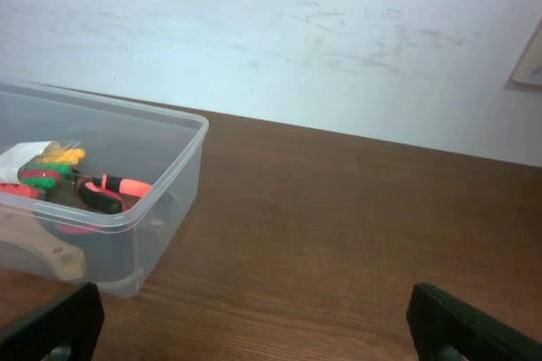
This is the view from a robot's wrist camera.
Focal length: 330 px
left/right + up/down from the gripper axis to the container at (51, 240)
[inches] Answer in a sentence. The gripper should go 5.9 inches to the left and 2.7 inches down.
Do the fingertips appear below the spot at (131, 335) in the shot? No.
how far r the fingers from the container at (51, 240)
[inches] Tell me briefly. 8.1 inches, roughly.
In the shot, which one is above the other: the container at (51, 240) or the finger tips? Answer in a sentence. The container at (51, 240) appears above the finger tips in the shot.
